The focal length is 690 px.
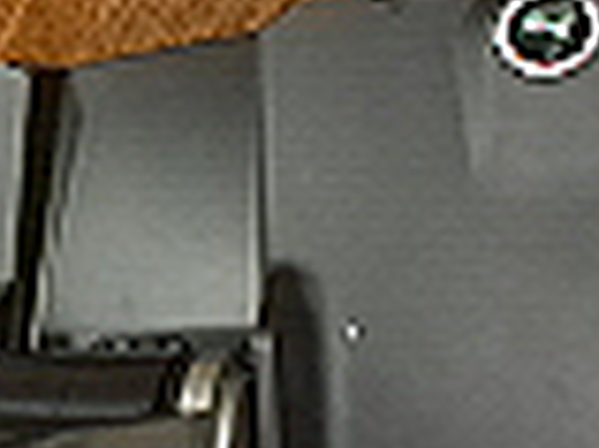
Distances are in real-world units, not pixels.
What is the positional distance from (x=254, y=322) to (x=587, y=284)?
192 millimetres

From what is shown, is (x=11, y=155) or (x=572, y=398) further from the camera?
(x=11, y=155)

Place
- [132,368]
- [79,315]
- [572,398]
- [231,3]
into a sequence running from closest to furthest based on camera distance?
1. [132,368]
2. [572,398]
3. [79,315]
4. [231,3]

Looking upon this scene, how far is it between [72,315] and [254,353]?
18.0 cm

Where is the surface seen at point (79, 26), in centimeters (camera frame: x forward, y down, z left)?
(78.7, -23.7, 26.2)

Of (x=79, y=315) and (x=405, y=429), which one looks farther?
(x=79, y=315)

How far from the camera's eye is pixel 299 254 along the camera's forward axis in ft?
1.411

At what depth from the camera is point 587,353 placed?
0.397 metres

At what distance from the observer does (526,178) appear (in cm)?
41.7

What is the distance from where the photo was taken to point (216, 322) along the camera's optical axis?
455mm

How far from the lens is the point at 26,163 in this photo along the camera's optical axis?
0.503 m

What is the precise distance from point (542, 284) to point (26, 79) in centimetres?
39.4

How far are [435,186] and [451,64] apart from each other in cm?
7.7

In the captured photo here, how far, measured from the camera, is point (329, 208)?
1.420ft

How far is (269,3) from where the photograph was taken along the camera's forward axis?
0.752 meters

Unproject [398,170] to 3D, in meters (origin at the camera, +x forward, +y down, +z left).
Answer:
(0.430, -0.032, -0.058)

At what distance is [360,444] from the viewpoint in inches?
15.72

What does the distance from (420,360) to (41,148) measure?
1.049ft

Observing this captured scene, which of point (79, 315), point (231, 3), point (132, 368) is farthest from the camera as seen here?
point (231, 3)

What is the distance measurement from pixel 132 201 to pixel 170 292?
80 mm

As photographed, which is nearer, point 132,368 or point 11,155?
point 132,368

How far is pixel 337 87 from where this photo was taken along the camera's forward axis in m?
0.452

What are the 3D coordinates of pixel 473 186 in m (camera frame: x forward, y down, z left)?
(0.421, -0.022, -0.099)
